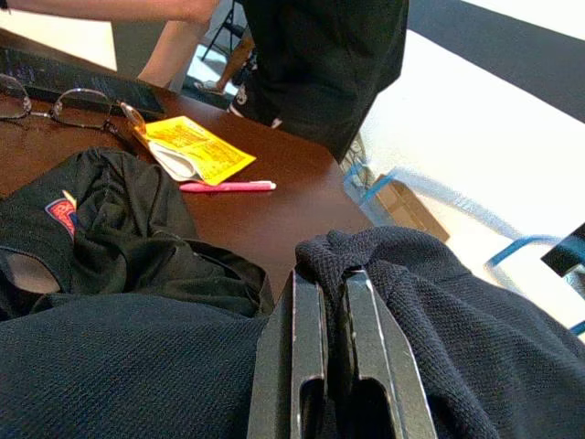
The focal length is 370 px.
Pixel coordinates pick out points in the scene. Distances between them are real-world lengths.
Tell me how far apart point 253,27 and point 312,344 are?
2.744 ft

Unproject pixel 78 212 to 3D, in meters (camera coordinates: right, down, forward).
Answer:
(-0.153, -0.004, 0.263)

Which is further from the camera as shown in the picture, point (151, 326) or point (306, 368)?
point (151, 326)

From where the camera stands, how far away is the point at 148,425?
0.288 ft

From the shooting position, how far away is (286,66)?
2.609 ft

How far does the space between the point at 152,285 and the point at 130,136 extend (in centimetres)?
24.1

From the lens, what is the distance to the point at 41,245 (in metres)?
0.195

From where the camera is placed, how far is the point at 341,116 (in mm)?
858

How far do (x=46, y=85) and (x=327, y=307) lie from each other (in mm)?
430

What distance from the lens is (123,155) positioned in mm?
332

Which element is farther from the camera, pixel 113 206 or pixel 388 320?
pixel 113 206

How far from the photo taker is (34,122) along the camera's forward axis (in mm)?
344

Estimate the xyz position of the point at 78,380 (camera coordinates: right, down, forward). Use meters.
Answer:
(-0.051, 0.039, 0.088)

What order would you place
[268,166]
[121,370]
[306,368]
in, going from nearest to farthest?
[306,368] < [121,370] < [268,166]

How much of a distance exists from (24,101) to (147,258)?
249 mm

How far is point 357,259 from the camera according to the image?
9.7 cm

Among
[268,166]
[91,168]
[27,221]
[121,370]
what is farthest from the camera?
[268,166]

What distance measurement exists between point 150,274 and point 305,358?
18.8cm

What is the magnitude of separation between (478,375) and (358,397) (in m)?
0.051

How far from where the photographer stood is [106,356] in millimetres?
93

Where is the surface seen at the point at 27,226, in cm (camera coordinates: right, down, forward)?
(-14.7, 0.5, 20.4)

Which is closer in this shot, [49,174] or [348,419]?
[348,419]

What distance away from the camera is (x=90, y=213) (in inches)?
10.52
